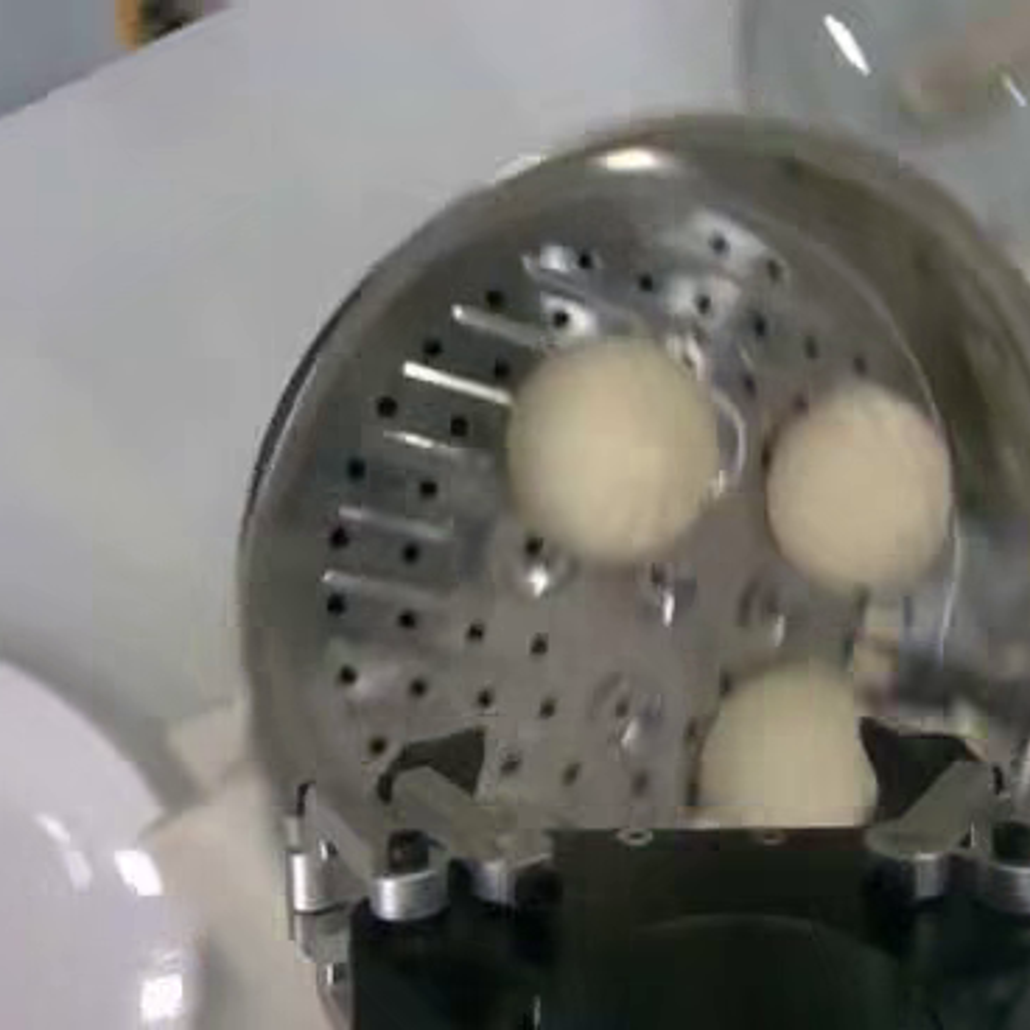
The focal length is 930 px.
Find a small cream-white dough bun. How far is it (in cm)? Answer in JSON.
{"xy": [614, 421], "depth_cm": 29.0}
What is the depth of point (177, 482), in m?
0.419
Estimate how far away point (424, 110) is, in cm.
44.1
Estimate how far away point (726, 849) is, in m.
0.159
